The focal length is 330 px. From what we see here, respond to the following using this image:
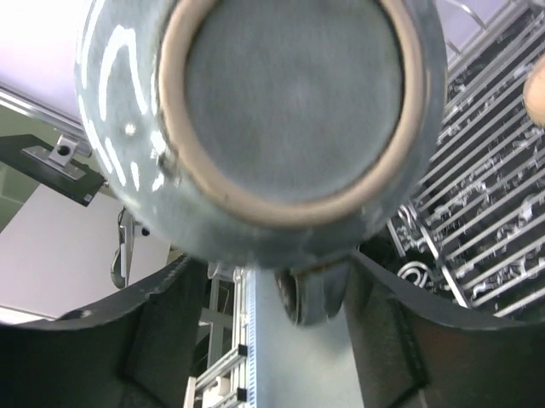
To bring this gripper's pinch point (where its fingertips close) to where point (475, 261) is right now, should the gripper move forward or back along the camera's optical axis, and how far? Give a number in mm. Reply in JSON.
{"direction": "forward", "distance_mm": 304}

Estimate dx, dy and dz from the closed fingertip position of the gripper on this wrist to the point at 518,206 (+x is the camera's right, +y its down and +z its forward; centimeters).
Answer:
(32.1, -2.1, 28.5)

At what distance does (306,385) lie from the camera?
2.057 ft

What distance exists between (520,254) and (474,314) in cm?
43.0

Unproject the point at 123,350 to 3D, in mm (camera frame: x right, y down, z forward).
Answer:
(-30, 28, 65)

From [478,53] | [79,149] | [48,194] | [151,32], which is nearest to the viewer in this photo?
[151,32]

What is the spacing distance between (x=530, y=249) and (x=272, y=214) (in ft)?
1.51

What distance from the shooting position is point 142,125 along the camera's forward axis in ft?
0.22

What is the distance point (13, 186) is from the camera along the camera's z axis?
3.09 meters

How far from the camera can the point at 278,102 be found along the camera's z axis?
0.219 ft

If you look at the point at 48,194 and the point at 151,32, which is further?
the point at 48,194

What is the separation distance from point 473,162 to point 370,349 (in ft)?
1.72

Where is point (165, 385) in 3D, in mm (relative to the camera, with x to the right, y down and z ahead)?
(-30, 48, 89)

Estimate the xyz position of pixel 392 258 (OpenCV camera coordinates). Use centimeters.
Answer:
(20.2, 8.9, 57.9)

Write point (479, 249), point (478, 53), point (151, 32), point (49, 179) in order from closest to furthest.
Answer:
point (151, 32)
point (479, 249)
point (478, 53)
point (49, 179)

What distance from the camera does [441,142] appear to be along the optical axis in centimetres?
59.0

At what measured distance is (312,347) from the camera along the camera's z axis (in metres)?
0.66

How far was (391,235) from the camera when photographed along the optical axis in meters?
0.60

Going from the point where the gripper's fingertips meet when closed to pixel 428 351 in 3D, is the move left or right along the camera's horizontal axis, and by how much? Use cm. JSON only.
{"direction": "right", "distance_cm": 2.9}

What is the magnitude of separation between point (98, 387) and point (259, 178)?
0.162 ft

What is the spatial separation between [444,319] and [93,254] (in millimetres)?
2455

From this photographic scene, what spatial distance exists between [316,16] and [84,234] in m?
2.50

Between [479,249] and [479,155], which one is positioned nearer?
[479,249]

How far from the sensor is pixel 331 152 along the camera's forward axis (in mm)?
72

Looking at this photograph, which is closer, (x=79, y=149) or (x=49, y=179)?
(x=49, y=179)

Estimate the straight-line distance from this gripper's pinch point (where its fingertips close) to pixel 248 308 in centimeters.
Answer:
84.5

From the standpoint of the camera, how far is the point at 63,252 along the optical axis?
208.4 cm
